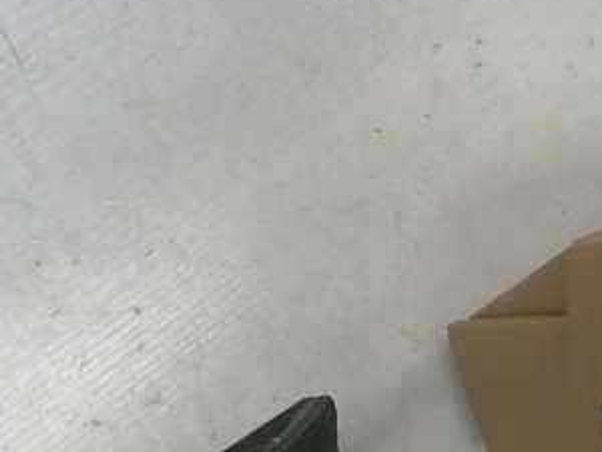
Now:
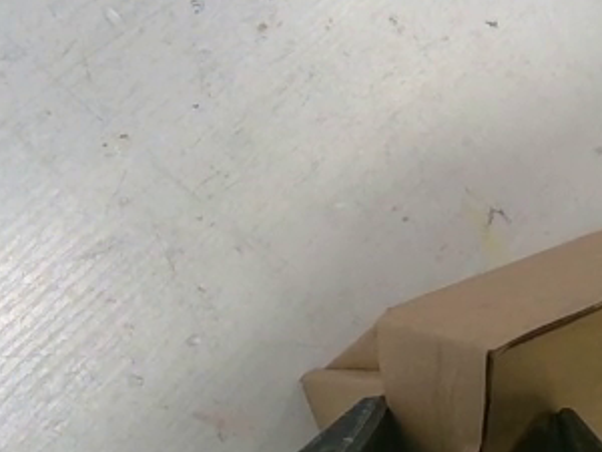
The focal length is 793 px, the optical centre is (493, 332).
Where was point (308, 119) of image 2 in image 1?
[501, 132]
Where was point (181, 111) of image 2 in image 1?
[416, 118]
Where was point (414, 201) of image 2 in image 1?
[571, 200]
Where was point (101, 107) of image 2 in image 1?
[365, 110]
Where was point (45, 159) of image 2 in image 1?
[325, 141]
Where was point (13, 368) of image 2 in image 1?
[287, 278]
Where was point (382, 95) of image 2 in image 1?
[556, 120]
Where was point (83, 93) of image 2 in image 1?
[355, 99]
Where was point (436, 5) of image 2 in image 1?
out of view
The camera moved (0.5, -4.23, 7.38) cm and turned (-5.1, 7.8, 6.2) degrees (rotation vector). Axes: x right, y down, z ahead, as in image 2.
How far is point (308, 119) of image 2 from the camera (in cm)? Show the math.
Match in image 1: (501, 132)
Lens distortion: small
Corrected for the turn = (501, 132) rotated by (5.1, -7.8, -6.2) degrees = (365, 59)
Shift in y = 59 − 119 = -60 px
Pixels from centre = 59 − 332 = -273 px
Depth = (focal length × move down − pixels from centre × move ahead) / shift = (793 × (-4.23) − (-273) × 7.38) / (-60) = (-3354.39 − (-2014.74)) / (-60) = -1339.65 / (-60) = 22.3 cm
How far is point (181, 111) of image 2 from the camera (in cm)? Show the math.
Match in image 1: (416, 118)
Lens distortion: small
Corrected for the turn = (416, 118) rotated by (5.1, -7.8, -6.2) degrees = (273, 50)
Shift in x = 273 − 181 = 92 px
Pixels from centre = 273 − 493 = -220 px
Depth = (focal length × move right − pixels from centre × move ahead) / shift = (793 × 0.5 − (-220) × 7.38) / 92 = (396.5 − (-1623.6)) / 92 = 2020.1 / 92 = 22.0 cm
